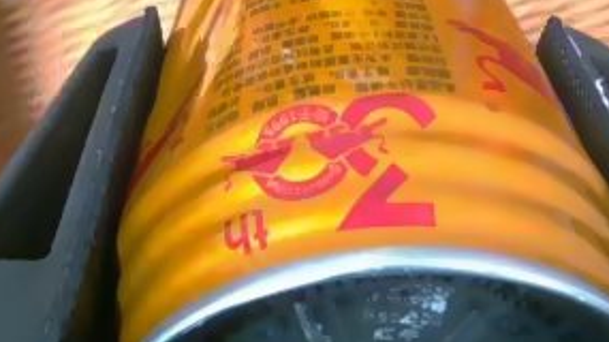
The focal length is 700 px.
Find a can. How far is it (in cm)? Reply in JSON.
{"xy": [370, 201], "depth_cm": 7.1}
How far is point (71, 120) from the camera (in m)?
0.104
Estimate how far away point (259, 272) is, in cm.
6.8
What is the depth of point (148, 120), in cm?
10.4
